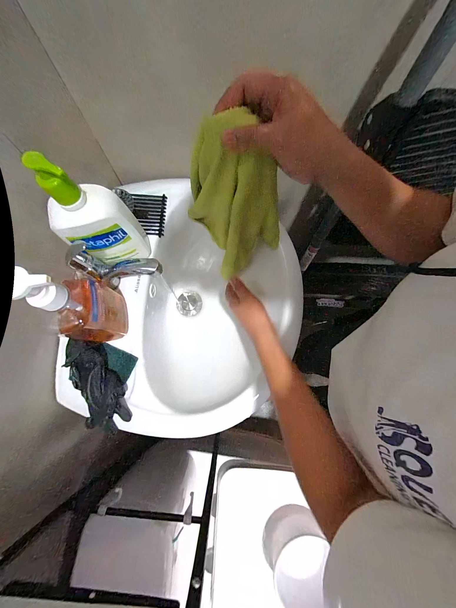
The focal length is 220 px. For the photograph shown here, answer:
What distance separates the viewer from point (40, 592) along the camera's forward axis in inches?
9.84

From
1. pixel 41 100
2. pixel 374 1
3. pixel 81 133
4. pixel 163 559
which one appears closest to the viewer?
pixel 374 1

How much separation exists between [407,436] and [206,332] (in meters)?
0.396

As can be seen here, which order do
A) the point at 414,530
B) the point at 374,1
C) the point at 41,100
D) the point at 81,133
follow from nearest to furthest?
the point at 414,530 → the point at 374,1 → the point at 41,100 → the point at 81,133

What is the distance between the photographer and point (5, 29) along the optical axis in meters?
0.286

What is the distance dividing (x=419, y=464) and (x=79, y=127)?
633 mm

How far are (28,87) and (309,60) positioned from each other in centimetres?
42.1

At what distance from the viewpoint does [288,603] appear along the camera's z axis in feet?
1.650

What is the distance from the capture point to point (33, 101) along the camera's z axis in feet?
1.197

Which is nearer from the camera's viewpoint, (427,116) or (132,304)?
(427,116)

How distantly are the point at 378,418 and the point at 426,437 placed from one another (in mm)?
39

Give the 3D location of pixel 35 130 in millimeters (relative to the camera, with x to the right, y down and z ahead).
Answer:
(-348, -314, 403)

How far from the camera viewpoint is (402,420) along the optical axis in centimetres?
16.1

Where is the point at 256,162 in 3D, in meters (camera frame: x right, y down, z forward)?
(0.030, -0.149, 0.234)

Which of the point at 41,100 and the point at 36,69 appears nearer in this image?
the point at 36,69

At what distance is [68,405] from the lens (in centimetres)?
37.3

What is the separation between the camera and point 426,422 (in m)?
0.147

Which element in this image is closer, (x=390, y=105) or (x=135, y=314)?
(x=390, y=105)

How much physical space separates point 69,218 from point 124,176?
0.285 metres

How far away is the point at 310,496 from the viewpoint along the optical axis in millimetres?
227

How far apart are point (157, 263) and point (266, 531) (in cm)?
78.2

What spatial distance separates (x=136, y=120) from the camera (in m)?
0.389

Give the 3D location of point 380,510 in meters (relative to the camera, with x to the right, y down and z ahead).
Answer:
(0.111, 0.151, 0.163)
